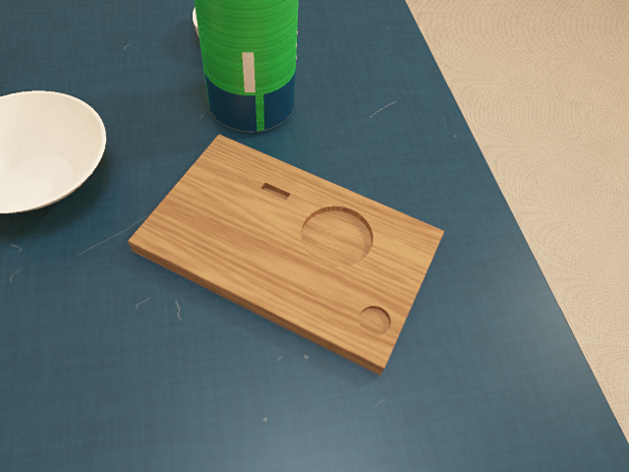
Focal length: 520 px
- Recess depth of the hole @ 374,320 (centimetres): 0.4
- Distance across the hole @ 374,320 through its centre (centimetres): 1.8
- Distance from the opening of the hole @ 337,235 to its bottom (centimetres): 0.5
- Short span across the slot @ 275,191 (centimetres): 0.6
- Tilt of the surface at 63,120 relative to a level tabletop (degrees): 48
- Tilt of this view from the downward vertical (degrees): 33
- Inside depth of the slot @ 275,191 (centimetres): 0.5
